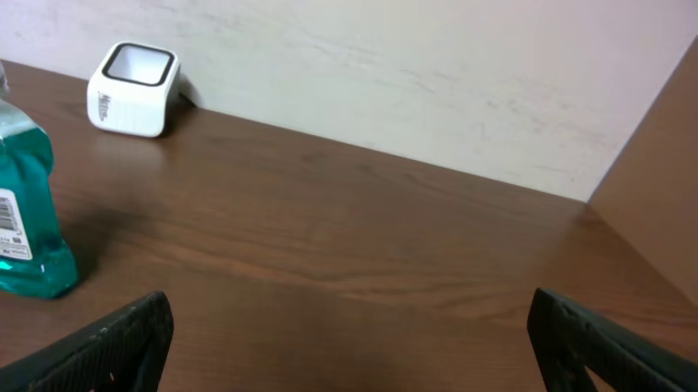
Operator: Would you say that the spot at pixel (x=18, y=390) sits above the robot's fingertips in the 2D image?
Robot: No.
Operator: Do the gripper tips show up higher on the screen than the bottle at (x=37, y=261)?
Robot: No.
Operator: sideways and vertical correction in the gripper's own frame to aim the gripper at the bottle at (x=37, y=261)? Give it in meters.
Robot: 0.197 meters to the left, 0.060 meters down.
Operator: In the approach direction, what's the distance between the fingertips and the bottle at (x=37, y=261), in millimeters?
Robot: 112 millimeters.
